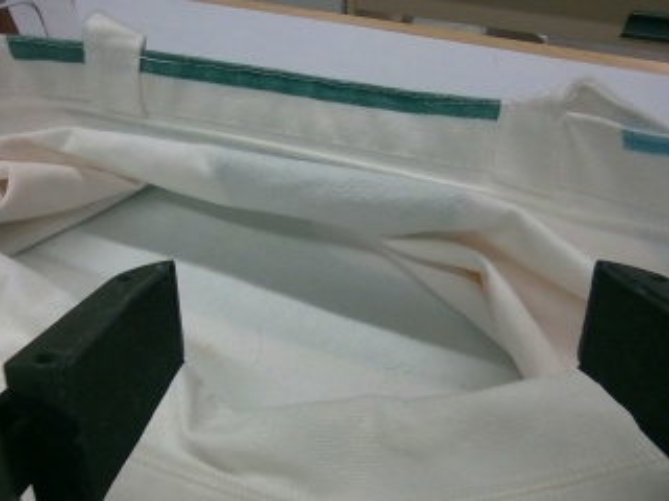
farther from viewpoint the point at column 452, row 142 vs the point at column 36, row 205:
the point at column 36, row 205
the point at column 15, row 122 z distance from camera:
20.1 cm
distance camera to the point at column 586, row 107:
13.7 cm
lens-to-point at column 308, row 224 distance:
22.2 cm
